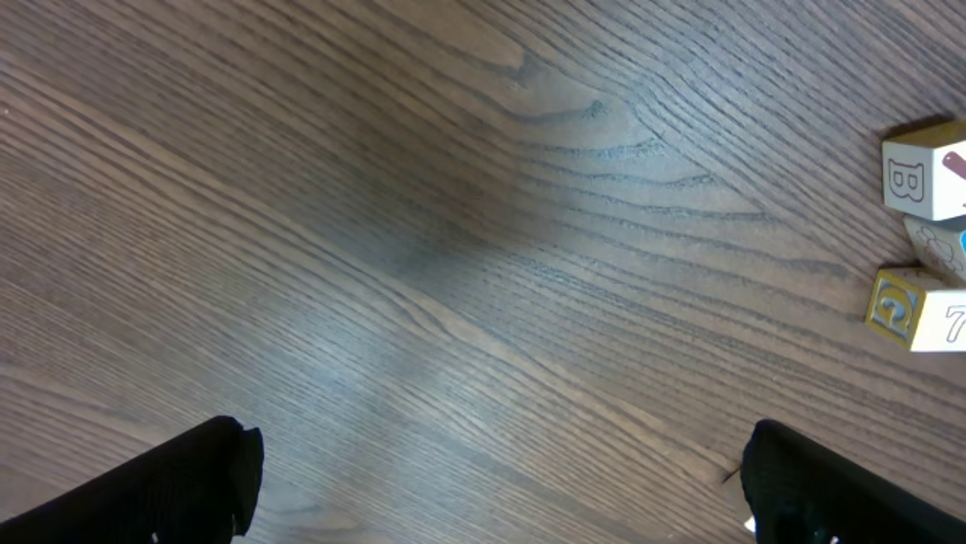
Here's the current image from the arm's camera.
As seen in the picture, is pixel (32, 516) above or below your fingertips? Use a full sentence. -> In the picture, pixel (32, 516) is below the fingertips.
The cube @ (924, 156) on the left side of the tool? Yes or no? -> No.
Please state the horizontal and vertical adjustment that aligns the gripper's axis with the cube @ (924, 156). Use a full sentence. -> In the end effector's frame, pointing the fingers straight at the cube @ (924, 156) calls for a shift of 17.5 cm right and 2.9 cm up.
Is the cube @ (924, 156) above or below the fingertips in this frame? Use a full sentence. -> In the frame, the cube @ (924, 156) is above the fingertips.
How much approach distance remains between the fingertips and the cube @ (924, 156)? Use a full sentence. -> In the pointing direction, the distance still to close between the jaws and the cube @ (924, 156) is 12.3 cm.
